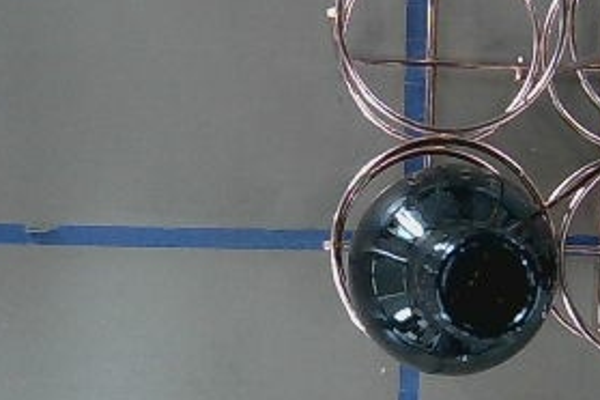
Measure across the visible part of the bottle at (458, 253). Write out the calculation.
Physical span ≈ 7.0 cm
Endpoints: (405, 362), (498, 175)
Apparent span = √((498 - 405)² + (362 - 175)²) = 209 px
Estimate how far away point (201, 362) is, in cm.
49.3
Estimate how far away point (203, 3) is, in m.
0.478
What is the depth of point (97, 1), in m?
0.477
